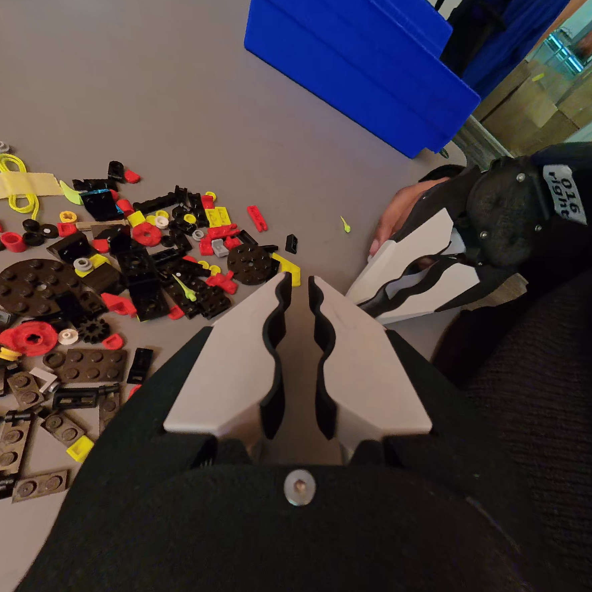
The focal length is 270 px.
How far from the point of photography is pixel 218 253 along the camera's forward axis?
190mm

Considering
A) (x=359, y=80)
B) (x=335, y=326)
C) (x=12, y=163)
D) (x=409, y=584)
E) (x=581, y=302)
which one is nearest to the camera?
(x=409, y=584)

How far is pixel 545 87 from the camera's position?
3116 millimetres

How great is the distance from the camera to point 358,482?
4.9 cm

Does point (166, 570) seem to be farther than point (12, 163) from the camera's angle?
No

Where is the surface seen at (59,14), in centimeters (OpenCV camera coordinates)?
(-18.3, -21.8, 22.3)

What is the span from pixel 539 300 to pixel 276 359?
28.1 cm

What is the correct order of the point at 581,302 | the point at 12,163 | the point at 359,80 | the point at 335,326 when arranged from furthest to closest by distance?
the point at 359,80 > the point at 581,302 > the point at 12,163 > the point at 335,326

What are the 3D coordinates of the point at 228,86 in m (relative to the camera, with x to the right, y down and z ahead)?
(-0.067, -0.211, 0.282)

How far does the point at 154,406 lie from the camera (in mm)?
69

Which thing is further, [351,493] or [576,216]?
[576,216]

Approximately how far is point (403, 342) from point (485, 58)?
219.2 cm

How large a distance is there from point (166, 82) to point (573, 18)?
627.0 centimetres

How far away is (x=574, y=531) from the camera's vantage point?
0.133 meters

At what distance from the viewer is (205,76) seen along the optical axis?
272mm

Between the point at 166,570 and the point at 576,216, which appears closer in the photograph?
the point at 166,570

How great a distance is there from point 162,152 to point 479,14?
7.211 ft

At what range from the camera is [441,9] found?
3.143m

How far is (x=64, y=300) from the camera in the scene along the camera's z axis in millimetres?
137

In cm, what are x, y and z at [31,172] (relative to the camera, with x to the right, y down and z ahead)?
(-15.3, -7.1, 16.5)

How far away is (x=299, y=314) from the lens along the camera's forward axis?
20.6 cm

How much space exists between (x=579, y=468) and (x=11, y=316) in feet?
1.008

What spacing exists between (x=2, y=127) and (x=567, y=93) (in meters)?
4.965
